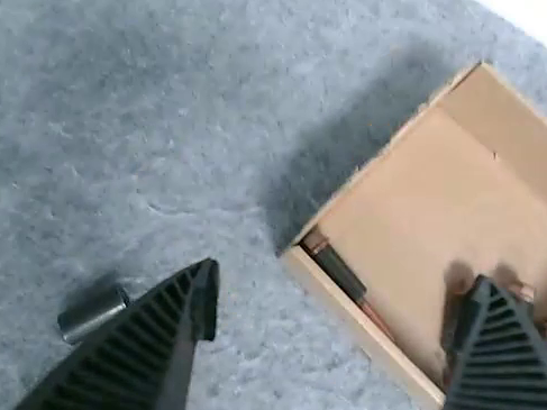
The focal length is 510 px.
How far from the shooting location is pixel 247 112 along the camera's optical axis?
1.000 ft

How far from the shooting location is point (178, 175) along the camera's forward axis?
291mm

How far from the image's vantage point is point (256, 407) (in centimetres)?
27.2

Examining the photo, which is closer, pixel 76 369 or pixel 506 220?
pixel 76 369

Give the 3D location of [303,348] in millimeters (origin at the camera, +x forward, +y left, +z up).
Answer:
(281, -16, -78)

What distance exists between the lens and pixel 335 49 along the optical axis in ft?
1.053

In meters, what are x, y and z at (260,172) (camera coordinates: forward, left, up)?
(0.298, 0.008, 0.019)

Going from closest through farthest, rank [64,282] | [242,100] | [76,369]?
1. [76,369]
2. [64,282]
3. [242,100]

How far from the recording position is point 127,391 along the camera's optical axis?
87 millimetres

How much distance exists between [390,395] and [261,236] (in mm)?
110

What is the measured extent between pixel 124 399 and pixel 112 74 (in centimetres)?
25.1

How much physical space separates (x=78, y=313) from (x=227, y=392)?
0.087 meters

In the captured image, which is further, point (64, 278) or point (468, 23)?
point (468, 23)

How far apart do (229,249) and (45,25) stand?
17.6 cm

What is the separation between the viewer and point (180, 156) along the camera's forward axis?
0.294 m

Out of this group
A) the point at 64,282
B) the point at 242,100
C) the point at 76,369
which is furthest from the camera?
the point at 242,100

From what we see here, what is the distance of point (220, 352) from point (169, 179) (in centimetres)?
10.0

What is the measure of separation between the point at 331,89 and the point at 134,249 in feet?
0.504

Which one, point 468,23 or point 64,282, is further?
point 468,23

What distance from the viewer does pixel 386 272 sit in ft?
0.961

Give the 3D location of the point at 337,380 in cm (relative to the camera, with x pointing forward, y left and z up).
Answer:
(28.0, -3.4, -9.4)

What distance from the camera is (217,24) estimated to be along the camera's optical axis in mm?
315

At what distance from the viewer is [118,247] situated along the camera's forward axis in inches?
10.97
